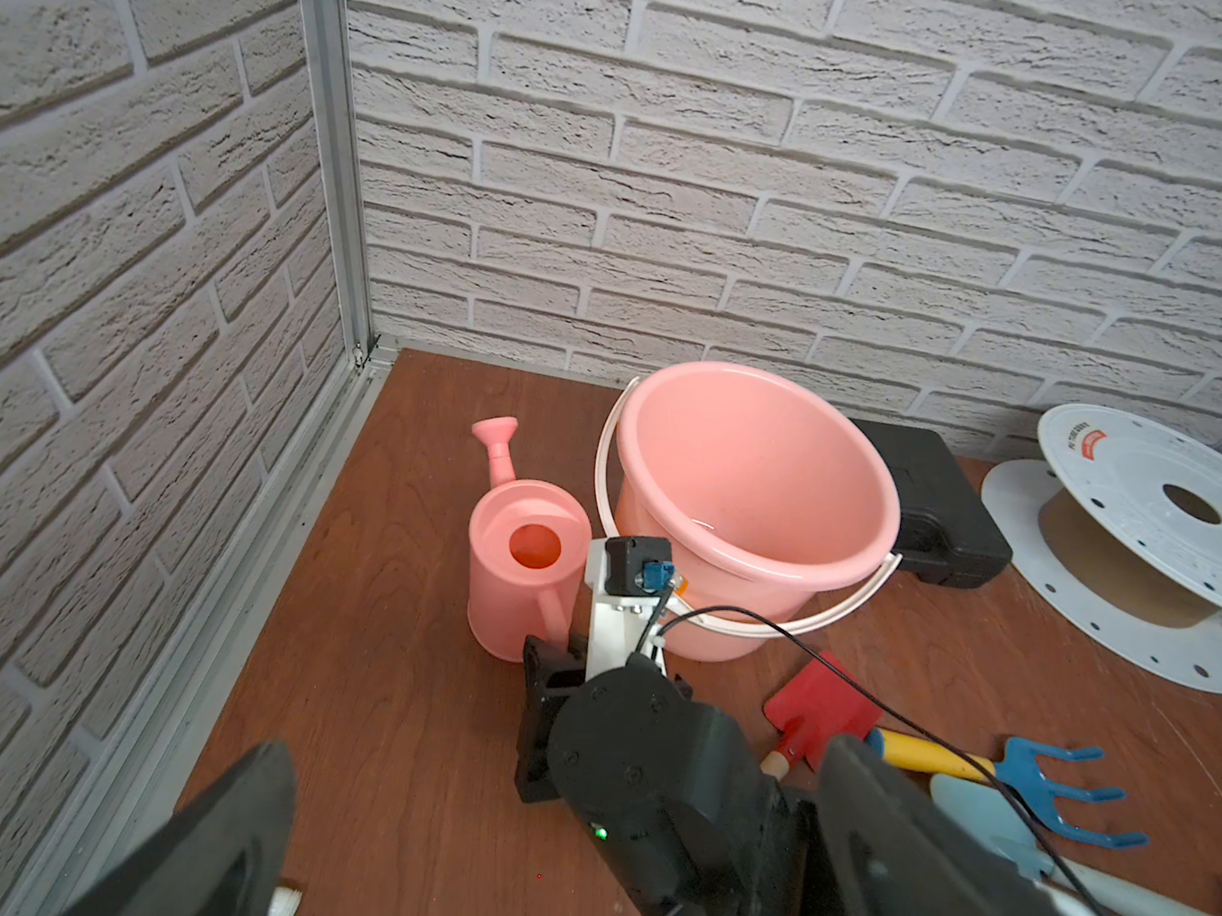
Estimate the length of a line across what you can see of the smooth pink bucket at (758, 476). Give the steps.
True span ≈ 21.0 cm
Opposite edges: (642, 382), (842, 587)
Span in pixels = √((842 − 642)² + (587 − 382)²) = 286 px
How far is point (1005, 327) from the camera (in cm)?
67.9
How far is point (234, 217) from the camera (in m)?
0.463
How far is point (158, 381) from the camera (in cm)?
40.8
